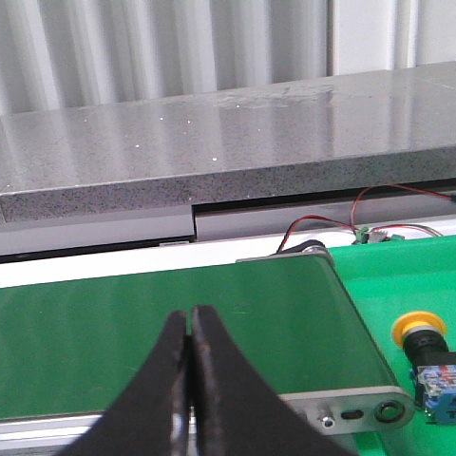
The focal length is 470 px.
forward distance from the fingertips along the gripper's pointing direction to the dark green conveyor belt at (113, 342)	17.4 cm
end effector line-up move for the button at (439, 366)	16.7 cm to the right, 13.6 cm down
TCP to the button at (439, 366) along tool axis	16.7 cm
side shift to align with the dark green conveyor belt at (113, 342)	5.4 cm to the left
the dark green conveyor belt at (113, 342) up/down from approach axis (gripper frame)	12.4 cm down
